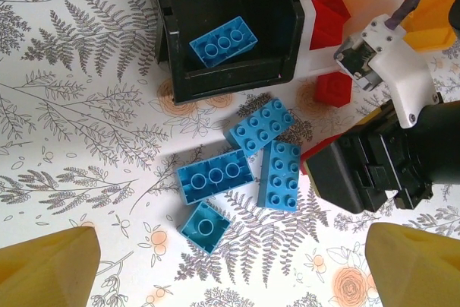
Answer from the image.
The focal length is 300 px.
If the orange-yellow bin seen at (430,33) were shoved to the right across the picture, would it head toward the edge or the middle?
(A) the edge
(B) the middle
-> (A)
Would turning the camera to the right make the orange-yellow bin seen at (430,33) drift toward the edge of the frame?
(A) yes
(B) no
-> (B)
